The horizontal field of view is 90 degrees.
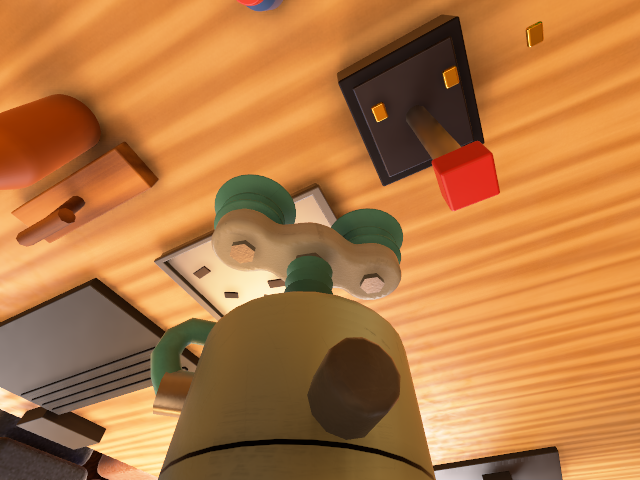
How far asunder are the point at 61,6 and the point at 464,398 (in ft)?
3.020

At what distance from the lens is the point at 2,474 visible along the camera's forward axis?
1.648m

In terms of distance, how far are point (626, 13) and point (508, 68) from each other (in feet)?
0.338

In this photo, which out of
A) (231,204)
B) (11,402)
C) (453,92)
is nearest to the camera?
(231,204)

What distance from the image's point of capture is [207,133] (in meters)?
0.365

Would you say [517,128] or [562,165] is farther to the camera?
[562,165]

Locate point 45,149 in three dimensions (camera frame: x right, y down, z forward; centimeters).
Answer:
(-24.9, -8.2, 28.8)

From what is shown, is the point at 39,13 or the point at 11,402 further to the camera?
the point at 11,402

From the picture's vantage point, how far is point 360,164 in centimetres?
38.6

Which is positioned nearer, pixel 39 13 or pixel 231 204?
pixel 231 204

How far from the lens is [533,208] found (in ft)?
1.380

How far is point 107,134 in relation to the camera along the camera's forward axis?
0.367 metres

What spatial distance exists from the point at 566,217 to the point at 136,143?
55.8 centimetres

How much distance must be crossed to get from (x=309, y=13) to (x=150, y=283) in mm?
443

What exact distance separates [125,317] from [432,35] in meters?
0.588

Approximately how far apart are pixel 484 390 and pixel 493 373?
0.069 meters

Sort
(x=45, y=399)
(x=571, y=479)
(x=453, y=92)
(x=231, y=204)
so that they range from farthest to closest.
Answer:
(x=571, y=479) > (x=45, y=399) > (x=453, y=92) > (x=231, y=204)

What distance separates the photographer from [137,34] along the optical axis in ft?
1.010

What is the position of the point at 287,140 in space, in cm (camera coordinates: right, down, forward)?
(-3.8, -11.6, 36.9)

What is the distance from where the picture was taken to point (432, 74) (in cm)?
28.1

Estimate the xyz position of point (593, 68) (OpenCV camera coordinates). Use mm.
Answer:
(277, -174, 321)

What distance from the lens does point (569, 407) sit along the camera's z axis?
745mm

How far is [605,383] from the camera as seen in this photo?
680 mm
